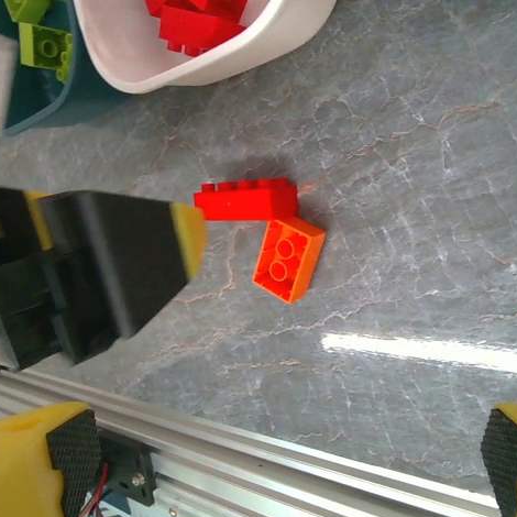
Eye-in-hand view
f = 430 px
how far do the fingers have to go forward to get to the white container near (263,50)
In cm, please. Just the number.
18.5
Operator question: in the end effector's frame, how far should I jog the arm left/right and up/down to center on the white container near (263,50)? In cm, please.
1.4 left; 7.4 up
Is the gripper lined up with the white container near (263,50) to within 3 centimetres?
No.
